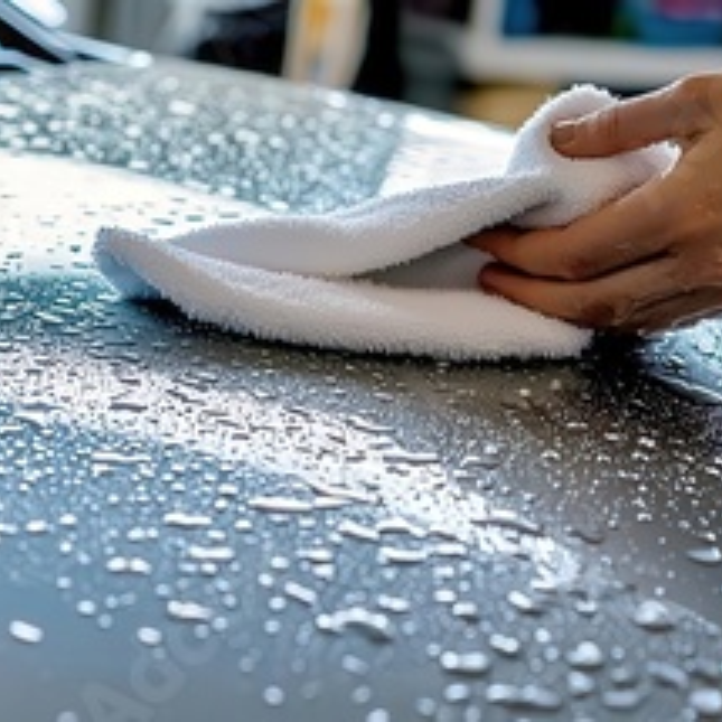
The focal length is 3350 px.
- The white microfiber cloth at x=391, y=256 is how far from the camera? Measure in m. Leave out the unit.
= 1.26
